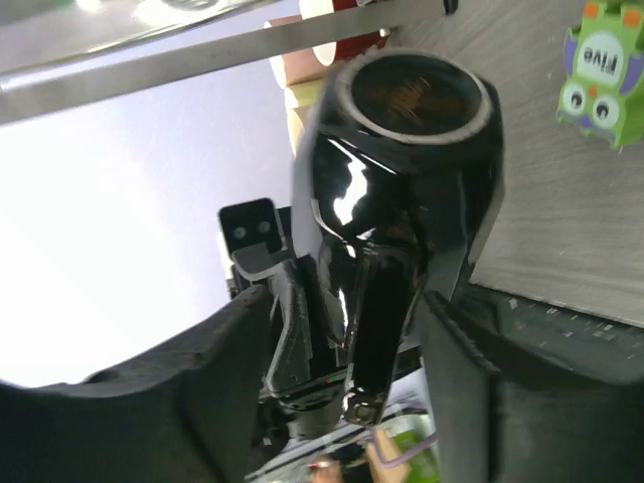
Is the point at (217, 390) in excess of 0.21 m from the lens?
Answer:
No.
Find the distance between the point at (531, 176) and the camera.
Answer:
Around 33.1 cm.
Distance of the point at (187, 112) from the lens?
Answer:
Around 77.2 cm.
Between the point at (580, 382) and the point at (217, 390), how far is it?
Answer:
Around 7.0 cm.
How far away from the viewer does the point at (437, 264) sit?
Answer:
Around 14.4 cm.
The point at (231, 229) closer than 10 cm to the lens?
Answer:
No.
